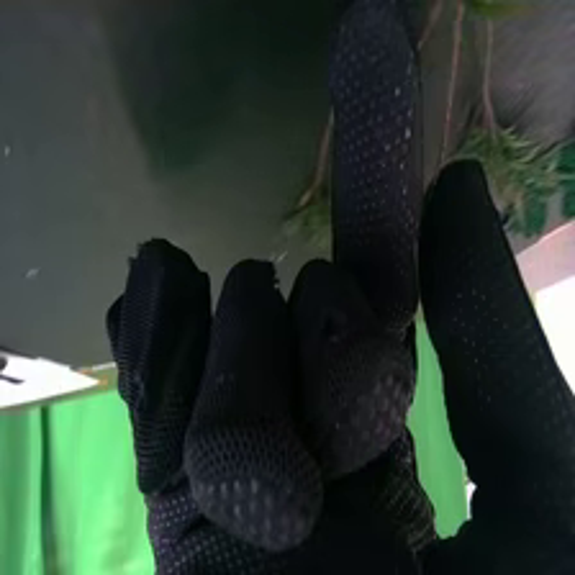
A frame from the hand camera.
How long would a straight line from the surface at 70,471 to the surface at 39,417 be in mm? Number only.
175
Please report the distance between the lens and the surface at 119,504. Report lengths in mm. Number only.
1091
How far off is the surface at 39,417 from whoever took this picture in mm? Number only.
1123
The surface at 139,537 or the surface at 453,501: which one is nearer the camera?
surface at 139,537
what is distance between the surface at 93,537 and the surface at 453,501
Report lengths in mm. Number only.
1466
